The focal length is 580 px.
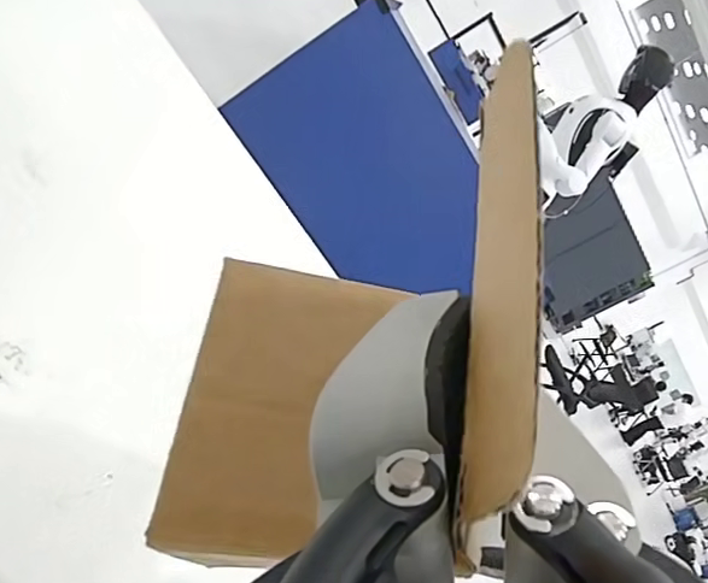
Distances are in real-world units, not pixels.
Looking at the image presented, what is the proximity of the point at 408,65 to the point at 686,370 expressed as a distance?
23.019 feet

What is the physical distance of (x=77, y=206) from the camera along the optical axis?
40.9 cm

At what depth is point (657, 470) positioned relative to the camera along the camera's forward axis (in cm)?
583.7

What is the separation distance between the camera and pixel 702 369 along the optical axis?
649.4cm

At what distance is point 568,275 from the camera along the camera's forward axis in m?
6.103

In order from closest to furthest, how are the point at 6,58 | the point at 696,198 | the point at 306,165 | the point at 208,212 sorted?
the point at 6,58 → the point at 208,212 → the point at 306,165 → the point at 696,198

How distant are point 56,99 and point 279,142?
65.0cm

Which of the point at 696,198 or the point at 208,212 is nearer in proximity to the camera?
the point at 208,212

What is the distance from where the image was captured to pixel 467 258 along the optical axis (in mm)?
1096

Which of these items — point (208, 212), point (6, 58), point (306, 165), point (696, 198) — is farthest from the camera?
point (696, 198)

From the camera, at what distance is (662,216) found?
7.191 metres

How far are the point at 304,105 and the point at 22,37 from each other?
0.633 m

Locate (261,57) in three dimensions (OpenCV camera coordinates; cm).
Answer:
(-42.1, -109.2, 294.5)

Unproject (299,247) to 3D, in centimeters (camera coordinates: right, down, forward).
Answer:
(-5.6, -4.6, 65.5)

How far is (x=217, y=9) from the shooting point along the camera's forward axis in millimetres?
2762

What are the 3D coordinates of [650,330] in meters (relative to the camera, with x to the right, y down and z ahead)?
(3.711, 0.460, 6.745)

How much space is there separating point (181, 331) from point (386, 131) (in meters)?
0.703

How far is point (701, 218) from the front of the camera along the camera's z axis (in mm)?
7073

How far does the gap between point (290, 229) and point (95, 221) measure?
261 mm

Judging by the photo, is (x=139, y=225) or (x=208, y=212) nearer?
(x=139, y=225)

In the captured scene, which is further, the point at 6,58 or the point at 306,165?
the point at 306,165

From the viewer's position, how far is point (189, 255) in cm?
48.0

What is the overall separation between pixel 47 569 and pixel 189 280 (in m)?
0.237
